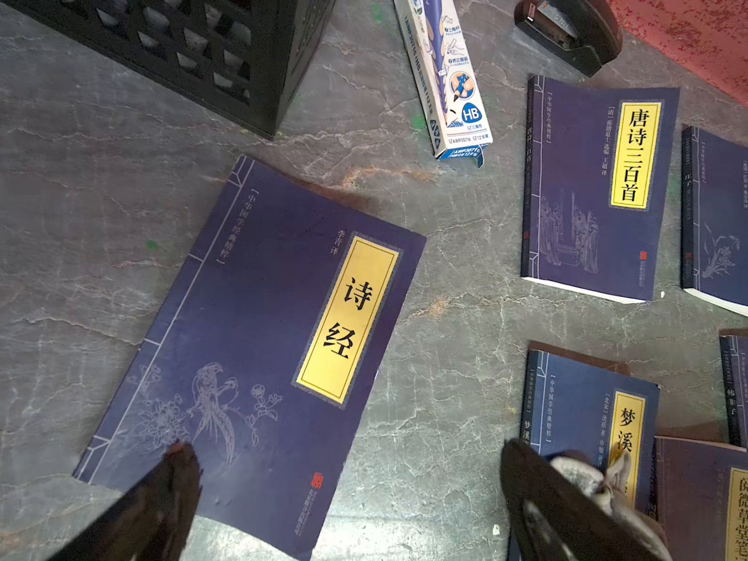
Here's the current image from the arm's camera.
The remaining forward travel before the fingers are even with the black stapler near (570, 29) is 31.5 centimeters.
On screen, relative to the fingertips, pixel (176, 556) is lower.
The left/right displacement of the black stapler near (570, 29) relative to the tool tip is 21.5 centimeters to the right.
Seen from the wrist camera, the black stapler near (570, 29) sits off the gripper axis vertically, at 15.2 centimeters up.
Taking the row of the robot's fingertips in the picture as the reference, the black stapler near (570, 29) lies above it.
